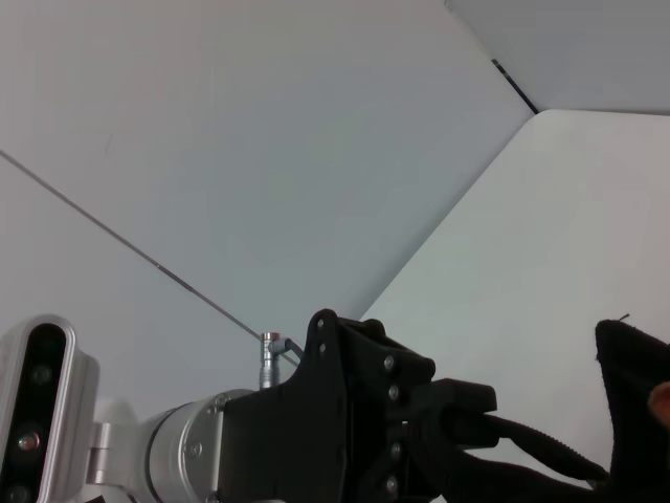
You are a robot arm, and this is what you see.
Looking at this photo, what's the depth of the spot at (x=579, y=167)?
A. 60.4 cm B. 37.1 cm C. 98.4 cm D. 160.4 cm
A. 60.4 cm
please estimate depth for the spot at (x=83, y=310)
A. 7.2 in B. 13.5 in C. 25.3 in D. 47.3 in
C. 25.3 in
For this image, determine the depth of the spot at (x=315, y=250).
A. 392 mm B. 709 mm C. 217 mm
B. 709 mm
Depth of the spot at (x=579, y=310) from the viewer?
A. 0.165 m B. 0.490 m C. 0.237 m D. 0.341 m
B. 0.490 m
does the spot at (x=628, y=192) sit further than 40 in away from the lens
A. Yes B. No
B. No
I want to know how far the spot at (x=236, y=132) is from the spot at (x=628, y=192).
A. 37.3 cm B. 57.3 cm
A. 37.3 cm
